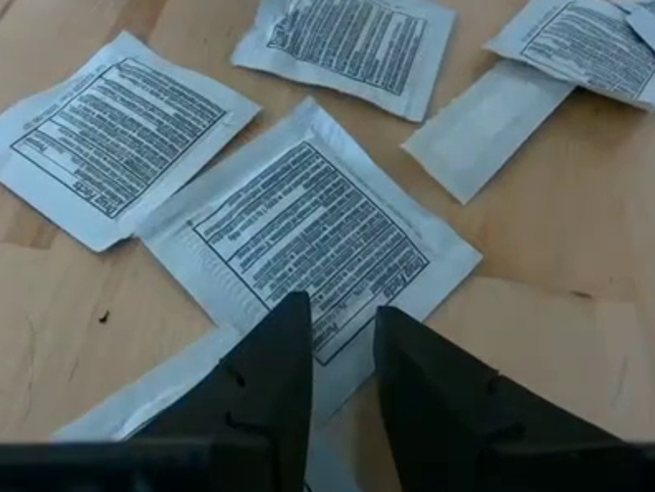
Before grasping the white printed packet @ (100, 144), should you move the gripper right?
No

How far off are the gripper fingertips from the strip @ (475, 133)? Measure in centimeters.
6.7

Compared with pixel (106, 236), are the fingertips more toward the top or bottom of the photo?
Bottom

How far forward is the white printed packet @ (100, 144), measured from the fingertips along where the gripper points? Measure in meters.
0.033

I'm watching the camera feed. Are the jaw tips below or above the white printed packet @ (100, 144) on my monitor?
Below

